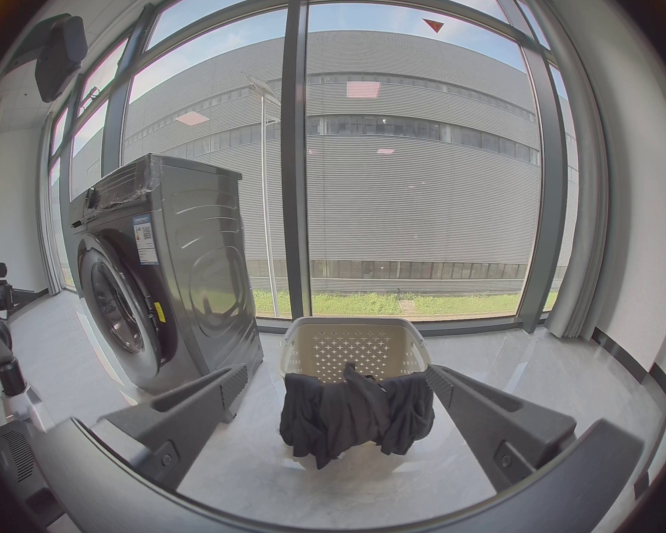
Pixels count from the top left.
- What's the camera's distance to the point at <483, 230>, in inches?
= 31.8
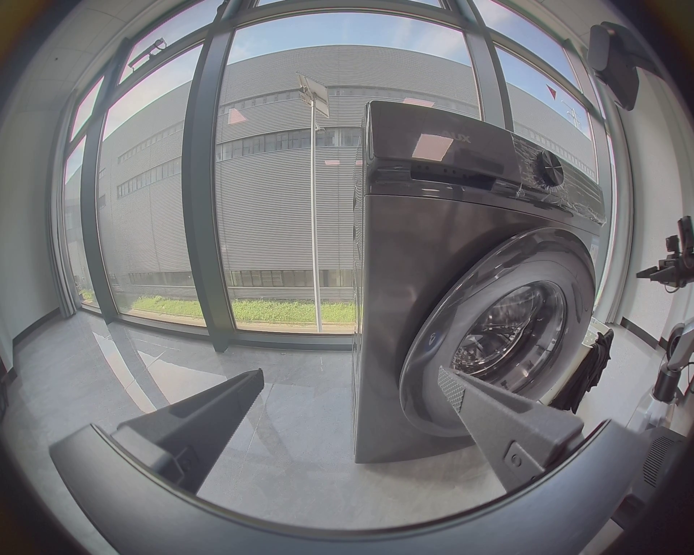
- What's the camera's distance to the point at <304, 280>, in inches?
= 35.2
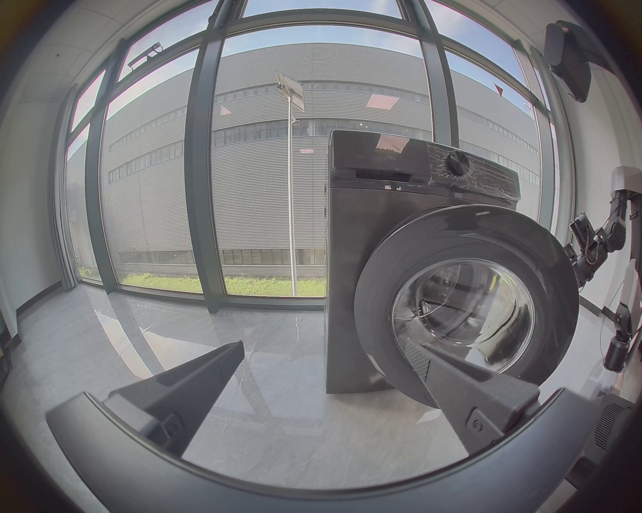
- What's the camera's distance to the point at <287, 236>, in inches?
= 38.8
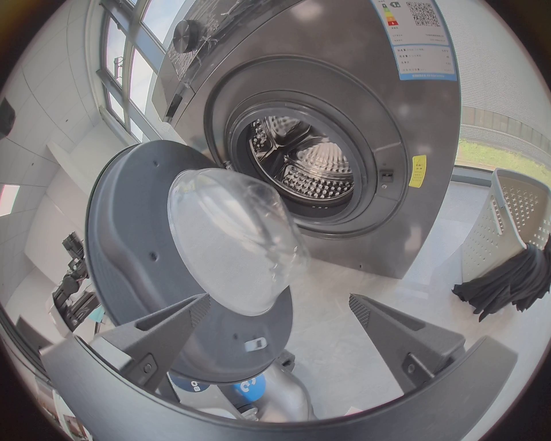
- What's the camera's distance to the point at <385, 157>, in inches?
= 6.5
